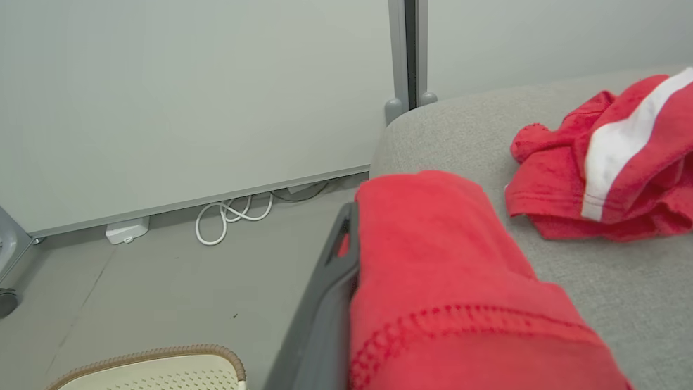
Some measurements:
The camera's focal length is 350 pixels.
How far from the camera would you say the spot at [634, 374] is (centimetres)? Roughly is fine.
Approx. 18 centimetres
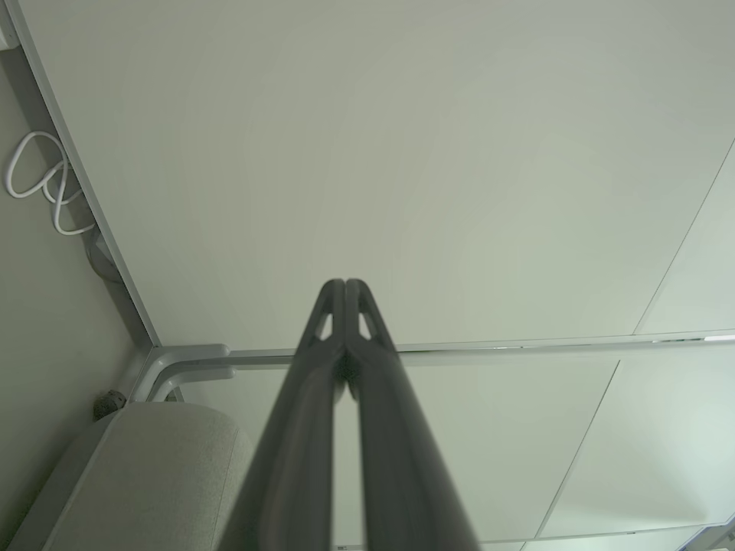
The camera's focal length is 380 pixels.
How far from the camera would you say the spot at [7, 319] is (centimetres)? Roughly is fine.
Approx. 56 centimetres
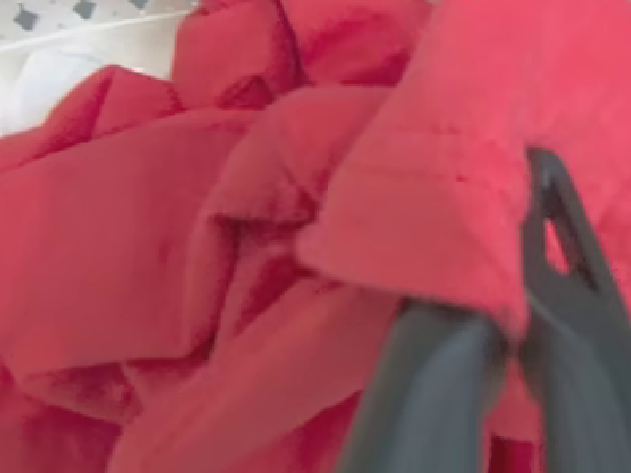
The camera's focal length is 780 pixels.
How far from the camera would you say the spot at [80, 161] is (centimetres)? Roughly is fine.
Approx. 18 centimetres
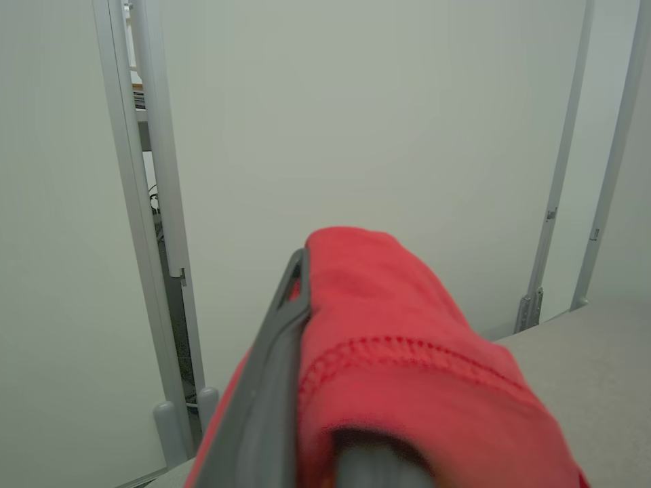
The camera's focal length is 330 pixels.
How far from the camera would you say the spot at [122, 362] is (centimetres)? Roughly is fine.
Approx. 55 centimetres
